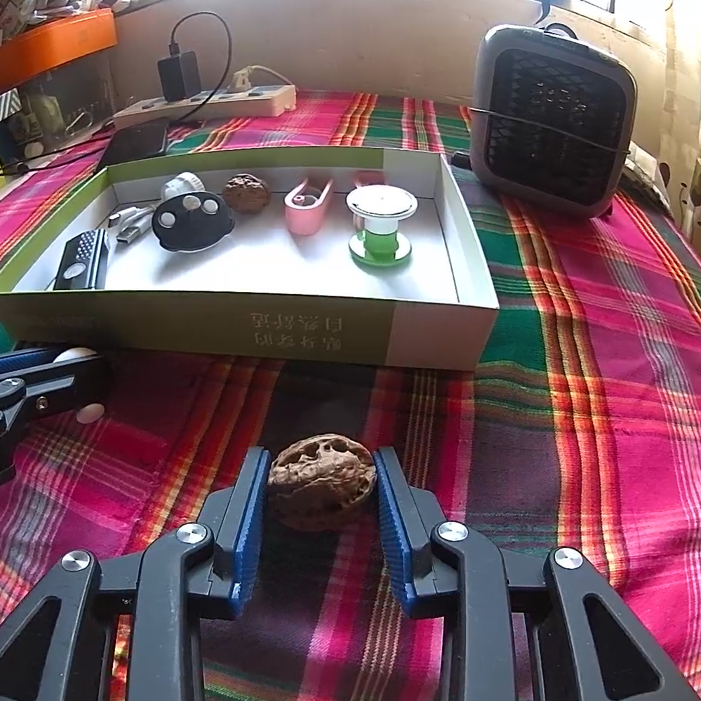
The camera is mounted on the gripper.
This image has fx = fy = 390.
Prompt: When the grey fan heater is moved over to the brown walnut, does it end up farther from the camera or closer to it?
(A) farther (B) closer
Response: (B) closer

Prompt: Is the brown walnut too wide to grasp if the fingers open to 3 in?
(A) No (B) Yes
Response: (A) No

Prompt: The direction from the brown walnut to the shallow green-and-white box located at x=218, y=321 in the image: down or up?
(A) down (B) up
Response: (B) up

